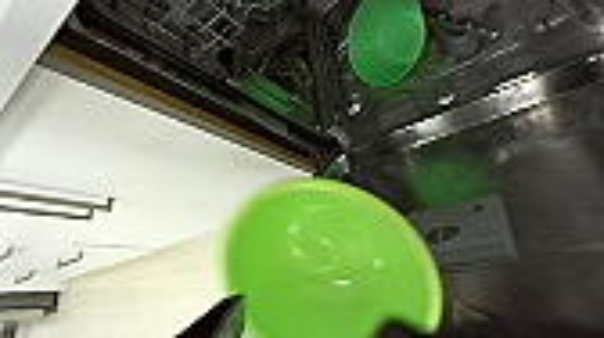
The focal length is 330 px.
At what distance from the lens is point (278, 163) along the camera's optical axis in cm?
75.8

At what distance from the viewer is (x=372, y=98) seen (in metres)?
0.69

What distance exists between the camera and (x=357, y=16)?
2.055 ft

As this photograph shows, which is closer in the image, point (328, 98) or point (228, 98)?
point (228, 98)

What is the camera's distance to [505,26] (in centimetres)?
54.2

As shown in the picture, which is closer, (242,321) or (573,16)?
(242,321)

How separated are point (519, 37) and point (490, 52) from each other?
0.04m

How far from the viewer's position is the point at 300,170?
2.587 ft

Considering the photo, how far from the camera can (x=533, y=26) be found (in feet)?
1.72

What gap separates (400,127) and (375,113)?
6.2cm

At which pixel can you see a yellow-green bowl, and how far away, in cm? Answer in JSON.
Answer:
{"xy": [332, 264], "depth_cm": 19.4}

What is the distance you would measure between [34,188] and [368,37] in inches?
30.69

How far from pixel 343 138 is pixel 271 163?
189 mm

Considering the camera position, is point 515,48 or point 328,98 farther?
point 328,98

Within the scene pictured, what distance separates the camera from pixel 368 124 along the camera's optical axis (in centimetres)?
70.8

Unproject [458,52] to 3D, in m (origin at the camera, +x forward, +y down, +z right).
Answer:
(0.587, -0.212, 0.284)

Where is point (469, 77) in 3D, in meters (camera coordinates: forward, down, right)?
(0.591, -0.167, 0.306)

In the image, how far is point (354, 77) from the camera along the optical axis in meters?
0.68

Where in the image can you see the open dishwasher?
[508, 163]
